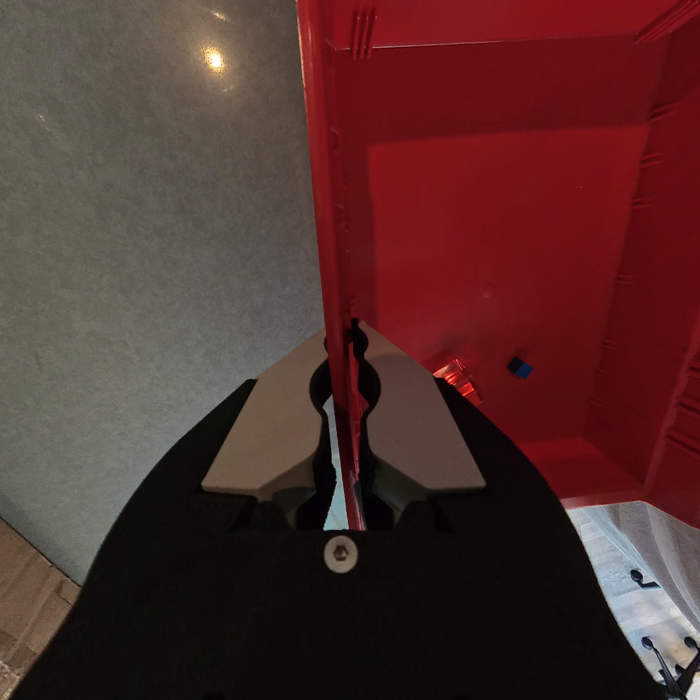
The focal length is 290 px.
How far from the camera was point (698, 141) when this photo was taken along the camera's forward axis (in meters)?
0.154

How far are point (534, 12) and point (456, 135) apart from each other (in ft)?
0.183

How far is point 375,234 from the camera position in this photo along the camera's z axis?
18.2cm

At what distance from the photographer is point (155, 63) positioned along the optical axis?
15.0cm

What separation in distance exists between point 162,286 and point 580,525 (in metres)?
2.439

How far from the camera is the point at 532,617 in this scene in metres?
0.043

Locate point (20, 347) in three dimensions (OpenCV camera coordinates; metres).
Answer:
(-0.212, -0.002, 0.189)

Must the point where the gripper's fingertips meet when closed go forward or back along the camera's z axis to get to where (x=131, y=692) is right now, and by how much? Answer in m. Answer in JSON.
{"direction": "back", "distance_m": 0.115}

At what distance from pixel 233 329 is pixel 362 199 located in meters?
0.116

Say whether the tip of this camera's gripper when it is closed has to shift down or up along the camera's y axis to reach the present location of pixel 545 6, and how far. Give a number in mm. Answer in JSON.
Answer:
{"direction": "up", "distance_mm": 148}

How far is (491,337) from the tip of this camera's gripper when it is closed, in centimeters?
11.4

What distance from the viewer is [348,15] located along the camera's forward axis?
0.444ft

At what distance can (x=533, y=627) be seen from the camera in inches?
1.66

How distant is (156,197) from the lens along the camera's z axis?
16.9 cm

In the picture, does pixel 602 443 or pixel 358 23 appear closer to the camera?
pixel 358 23

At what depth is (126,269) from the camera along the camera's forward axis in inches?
7.07

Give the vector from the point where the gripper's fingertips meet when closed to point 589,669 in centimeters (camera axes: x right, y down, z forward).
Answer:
(3.2, 5.7, -11.4)

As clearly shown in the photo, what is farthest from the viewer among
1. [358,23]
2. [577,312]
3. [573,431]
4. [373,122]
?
[573,431]

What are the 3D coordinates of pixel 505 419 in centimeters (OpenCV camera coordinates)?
(12.1, 5.4, 22.9)

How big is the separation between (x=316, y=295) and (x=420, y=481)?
15.0cm

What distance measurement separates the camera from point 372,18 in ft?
0.446

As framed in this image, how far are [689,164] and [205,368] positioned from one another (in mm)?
309

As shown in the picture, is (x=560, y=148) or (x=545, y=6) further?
(x=560, y=148)

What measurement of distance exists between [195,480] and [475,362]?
0.638 ft

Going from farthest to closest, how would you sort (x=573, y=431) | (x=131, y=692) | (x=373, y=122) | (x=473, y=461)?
(x=573, y=431), (x=373, y=122), (x=473, y=461), (x=131, y=692)

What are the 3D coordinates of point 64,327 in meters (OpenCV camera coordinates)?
(-0.182, -0.015, 0.187)

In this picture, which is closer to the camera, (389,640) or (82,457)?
(389,640)
